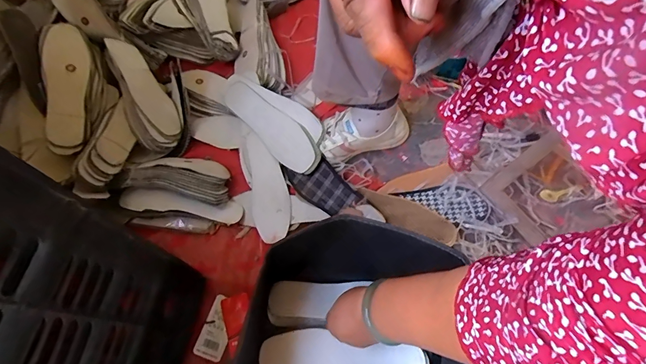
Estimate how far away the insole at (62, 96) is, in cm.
66.5
